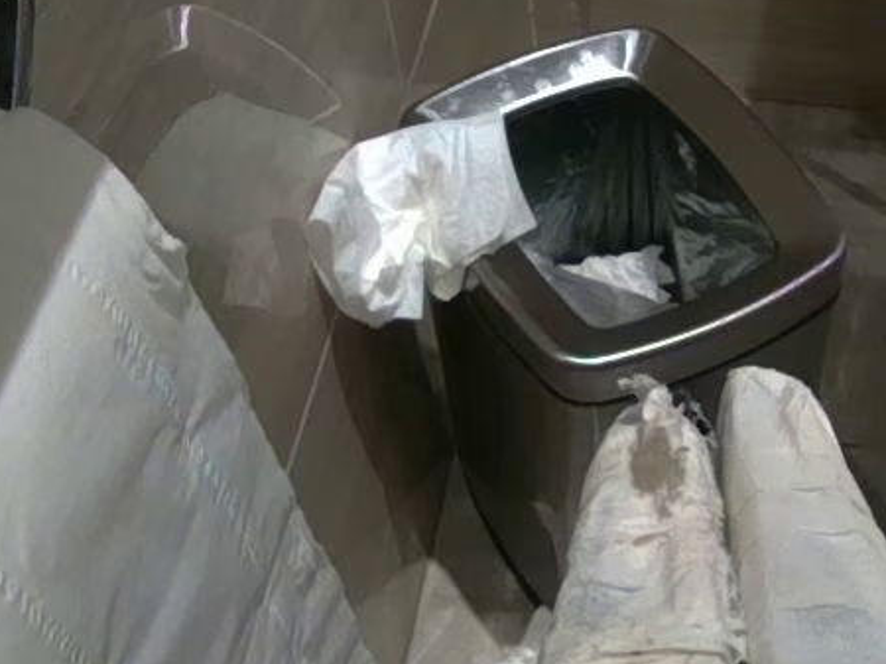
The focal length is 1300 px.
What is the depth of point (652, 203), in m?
0.80
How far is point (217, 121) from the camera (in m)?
0.51
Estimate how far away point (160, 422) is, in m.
0.25
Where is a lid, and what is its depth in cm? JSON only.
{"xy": [670, 266], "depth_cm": 81.7}
